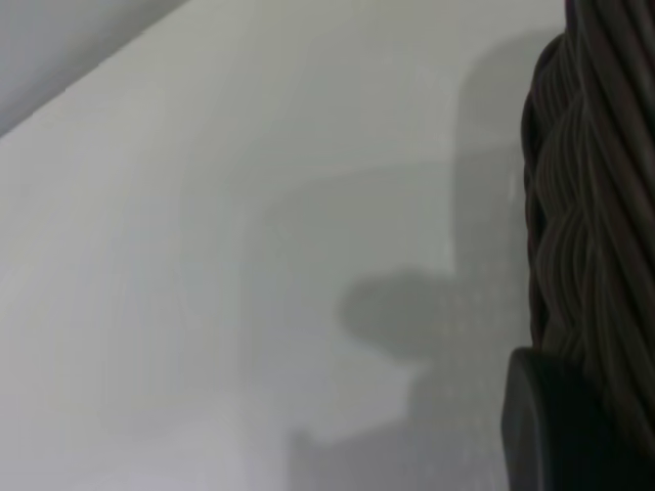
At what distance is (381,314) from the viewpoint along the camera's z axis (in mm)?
248

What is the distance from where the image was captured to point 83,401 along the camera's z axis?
270mm

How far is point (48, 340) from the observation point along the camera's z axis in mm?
279

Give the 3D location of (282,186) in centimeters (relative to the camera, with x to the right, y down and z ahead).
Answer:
(-2.2, -2.8, 26.8)

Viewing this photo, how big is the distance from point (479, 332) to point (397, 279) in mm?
37

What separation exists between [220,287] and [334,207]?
2.33 inches

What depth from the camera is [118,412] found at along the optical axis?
0.872 ft

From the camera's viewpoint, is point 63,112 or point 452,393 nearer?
point 452,393

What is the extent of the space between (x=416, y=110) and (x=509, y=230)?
6.3 cm

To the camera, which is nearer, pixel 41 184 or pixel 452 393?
pixel 452 393

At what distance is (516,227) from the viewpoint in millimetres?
243

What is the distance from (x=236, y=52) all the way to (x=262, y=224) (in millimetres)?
82

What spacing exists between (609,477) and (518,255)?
163 millimetres

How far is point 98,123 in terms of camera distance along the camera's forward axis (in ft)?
0.965

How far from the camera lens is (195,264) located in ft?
0.886

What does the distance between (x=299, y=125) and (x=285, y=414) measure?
12.2 cm

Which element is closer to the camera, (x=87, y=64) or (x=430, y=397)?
(x=430, y=397)

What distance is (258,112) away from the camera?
277 mm

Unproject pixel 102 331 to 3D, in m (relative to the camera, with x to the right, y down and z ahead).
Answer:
(-0.100, 0.034, 0.274)

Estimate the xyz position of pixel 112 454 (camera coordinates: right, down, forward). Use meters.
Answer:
(-0.092, 0.084, 0.263)

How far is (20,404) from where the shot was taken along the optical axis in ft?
0.906
